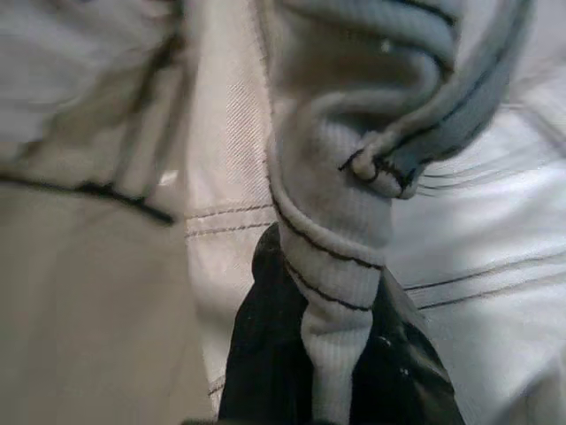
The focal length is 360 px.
<question>How much distance separates the camera from pixel 384,198, in inches?</question>
<answer>About 2.4 inches</answer>
<question>What distance separates pixel 309,230 from the camera, in inches?</question>
<answer>About 2.3 inches</answer>
<question>What depth does the camera see pixel 346,362 at, in inches?</question>
<answer>About 2.2 inches</answer>
<question>Estimate depth: pixel 326,297. (Unit: inches)</question>
<answer>About 2.3 inches</answer>
<question>Looking at this photo, what's the depth of pixel 284,219, in inches?</question>
<answer>About 2.4 inches</answer>
